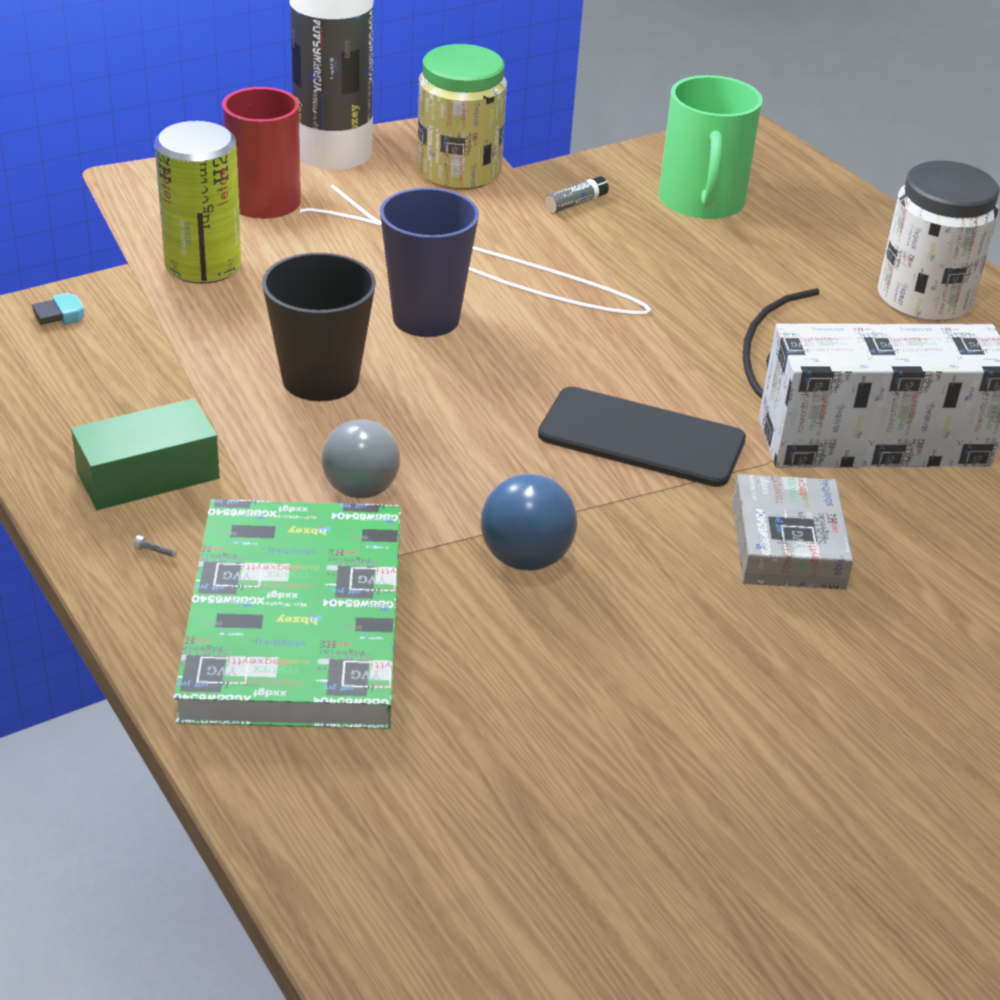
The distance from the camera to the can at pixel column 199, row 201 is 1.39 m.
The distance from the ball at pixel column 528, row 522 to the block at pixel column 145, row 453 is 0.28 m.
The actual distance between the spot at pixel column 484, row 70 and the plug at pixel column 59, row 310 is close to 0.44 m.
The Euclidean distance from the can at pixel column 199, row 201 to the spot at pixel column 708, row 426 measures 0.46 m.
